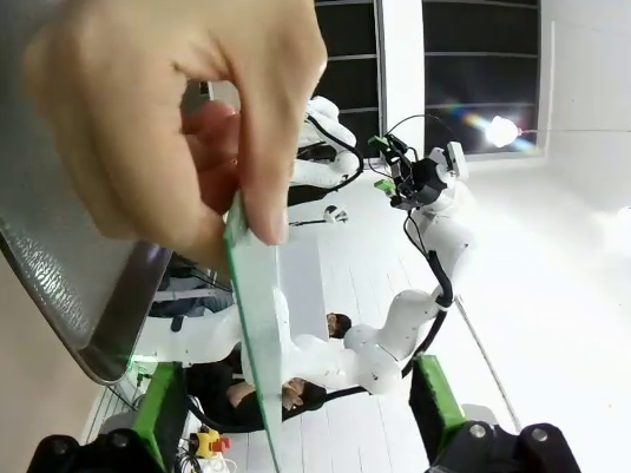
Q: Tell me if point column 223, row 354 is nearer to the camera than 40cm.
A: no
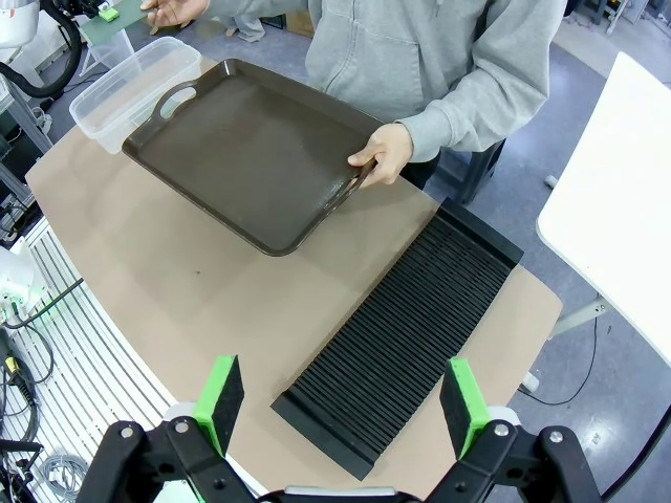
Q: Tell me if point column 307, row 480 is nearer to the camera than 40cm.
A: no
